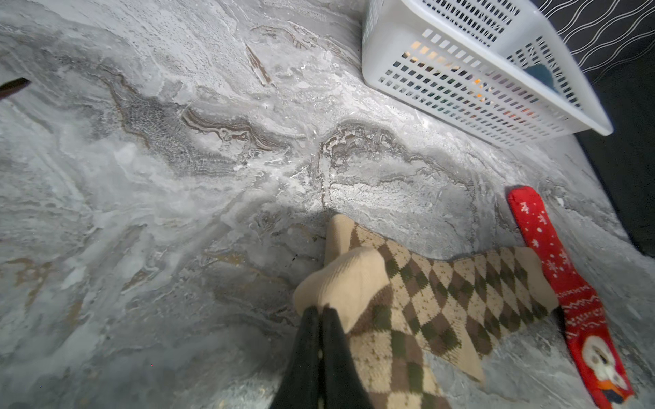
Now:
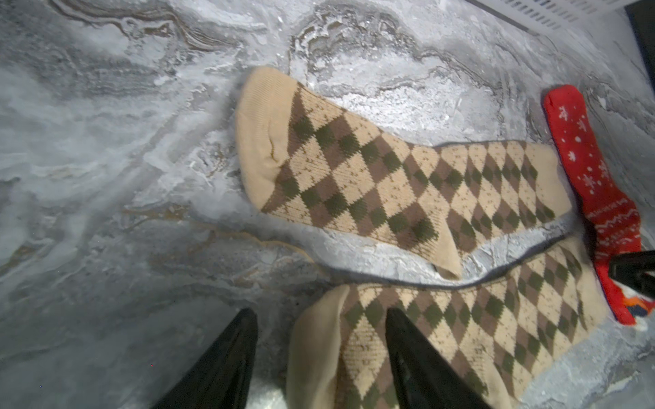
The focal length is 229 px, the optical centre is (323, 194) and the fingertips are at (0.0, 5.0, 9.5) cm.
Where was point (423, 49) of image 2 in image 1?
[412, 155]
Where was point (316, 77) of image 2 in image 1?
[336, 171]
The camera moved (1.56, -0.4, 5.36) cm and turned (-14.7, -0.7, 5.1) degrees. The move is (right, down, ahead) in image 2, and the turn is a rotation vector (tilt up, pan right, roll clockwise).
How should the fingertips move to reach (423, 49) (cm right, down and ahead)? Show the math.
Same point in image 1: (412, 155)
Lens distortion: small, but non-square pixels can throw off triangulation
Depth by eye: about 20.2 cm
Right of the camera: about 8.9 cm
Down from the camera: about -12.0 cm
From the fingertips = (right, down, depth) - fingertips = (8.9, -12.0, 20.2) - (0.0, 5.0, 9.5) = (8.9, -17.0, 10.7) cm
Between the fingers? no
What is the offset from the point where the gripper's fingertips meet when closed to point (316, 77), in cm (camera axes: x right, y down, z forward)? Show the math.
Same point in image 1: (336, 171)
Lens distortion: small, but non-square pixels can throw off triangulation
Depth by eye: about 15.7 cm
Right of the camera: about -0.5 cm
Down from the camera: about -7.5 cm
From the fingertips = (right, down, depth) - fingertips = (-0.5, -7.5, 15.7) - (0.0, 5.0, 9.5) = (-0.5, -12.5, 6.2) cm
Between the fingers? no
